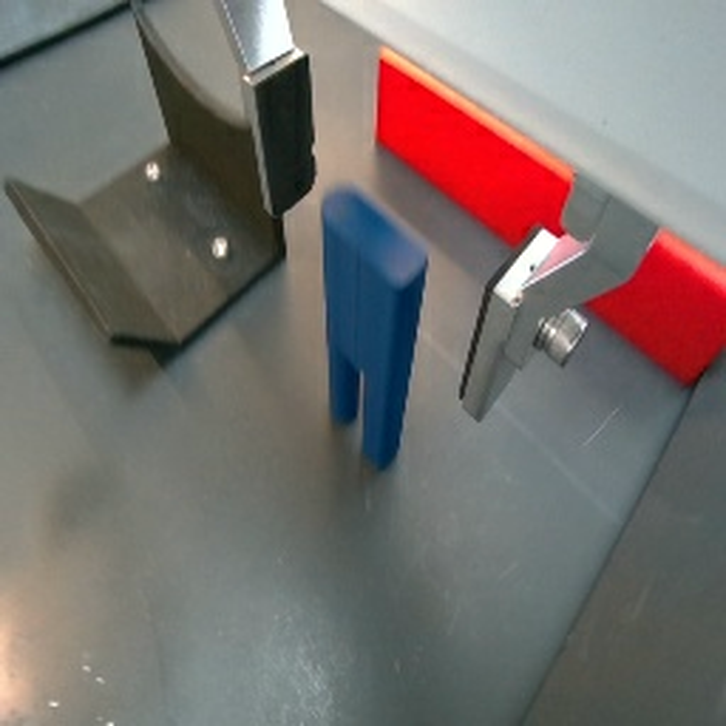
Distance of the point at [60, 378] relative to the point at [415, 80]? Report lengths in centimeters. 24.2 cm.
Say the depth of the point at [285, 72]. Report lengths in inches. 5.1 in.
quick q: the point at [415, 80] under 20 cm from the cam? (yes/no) No.
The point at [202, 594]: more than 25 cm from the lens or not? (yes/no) No.
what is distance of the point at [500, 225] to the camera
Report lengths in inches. 10.9 in.
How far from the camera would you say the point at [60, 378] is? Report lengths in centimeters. 23.6 cm.
